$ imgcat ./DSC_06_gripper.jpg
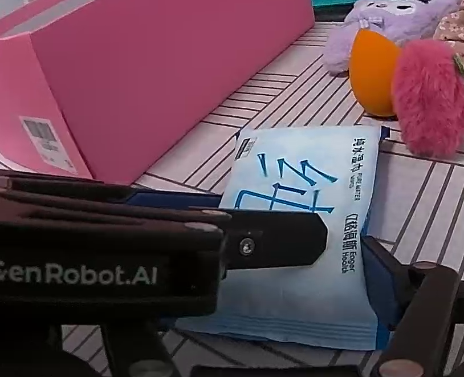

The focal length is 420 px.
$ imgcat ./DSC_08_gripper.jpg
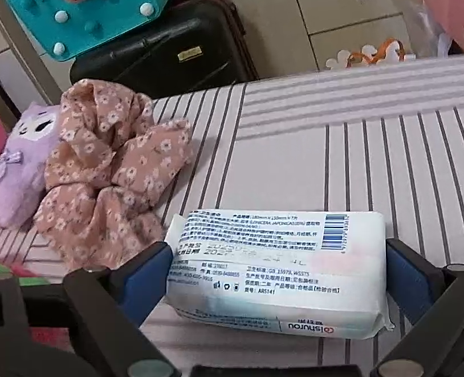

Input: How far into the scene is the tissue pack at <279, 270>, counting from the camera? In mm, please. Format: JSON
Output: {"answer_mm": 132}
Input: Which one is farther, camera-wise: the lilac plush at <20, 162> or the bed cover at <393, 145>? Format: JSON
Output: {"answer": "lilac plush"}
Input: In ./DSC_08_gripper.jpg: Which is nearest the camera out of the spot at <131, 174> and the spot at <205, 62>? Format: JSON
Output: {"answer": "spot at <131, 174>"}
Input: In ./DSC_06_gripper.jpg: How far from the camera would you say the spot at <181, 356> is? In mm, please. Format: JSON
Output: {"answer_mm": 155}
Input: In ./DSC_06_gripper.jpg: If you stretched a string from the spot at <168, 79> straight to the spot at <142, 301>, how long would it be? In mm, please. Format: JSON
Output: {"answer_mm": 205}
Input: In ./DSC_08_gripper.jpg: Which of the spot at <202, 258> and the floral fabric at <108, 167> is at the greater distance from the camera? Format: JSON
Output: {"answer": "floral fabric at <108, 167>"}
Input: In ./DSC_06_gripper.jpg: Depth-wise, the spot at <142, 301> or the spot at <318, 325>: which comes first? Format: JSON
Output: {"answer": "spot at <142, 301>"}
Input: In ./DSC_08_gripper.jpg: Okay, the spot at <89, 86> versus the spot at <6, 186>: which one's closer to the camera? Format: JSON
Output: {"answer": "spot at <89, 86>"}
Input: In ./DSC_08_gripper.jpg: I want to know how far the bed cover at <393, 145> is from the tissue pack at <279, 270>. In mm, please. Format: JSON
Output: {"answer_mm": 105}
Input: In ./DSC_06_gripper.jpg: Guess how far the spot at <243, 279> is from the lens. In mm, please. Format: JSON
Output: {"answer_mm": 147}
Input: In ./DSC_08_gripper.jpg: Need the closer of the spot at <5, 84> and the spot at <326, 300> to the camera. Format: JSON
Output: {"answer": "spot at <326, 300>"}
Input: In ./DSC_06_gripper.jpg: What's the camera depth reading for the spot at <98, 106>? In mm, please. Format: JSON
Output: {"answer_mm": 228}
